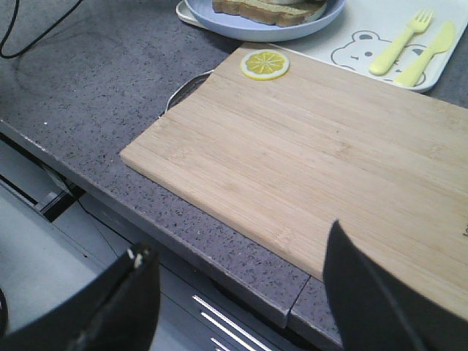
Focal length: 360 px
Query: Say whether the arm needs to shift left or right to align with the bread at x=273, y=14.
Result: right
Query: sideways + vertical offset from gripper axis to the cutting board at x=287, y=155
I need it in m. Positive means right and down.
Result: [+0.049, +0.041]
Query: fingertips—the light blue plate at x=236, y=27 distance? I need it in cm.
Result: 39.2
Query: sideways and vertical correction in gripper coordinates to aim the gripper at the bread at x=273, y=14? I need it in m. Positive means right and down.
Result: [+0.049, -0.092]
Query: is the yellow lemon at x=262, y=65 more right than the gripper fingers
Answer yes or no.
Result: yes
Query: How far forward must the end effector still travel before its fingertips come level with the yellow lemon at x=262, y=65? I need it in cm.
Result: 35.2
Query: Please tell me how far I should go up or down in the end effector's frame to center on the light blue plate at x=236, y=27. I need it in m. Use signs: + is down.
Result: -0.076
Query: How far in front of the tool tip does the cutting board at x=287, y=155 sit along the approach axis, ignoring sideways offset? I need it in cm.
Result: 23.3
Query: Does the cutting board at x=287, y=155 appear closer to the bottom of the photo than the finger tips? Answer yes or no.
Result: no
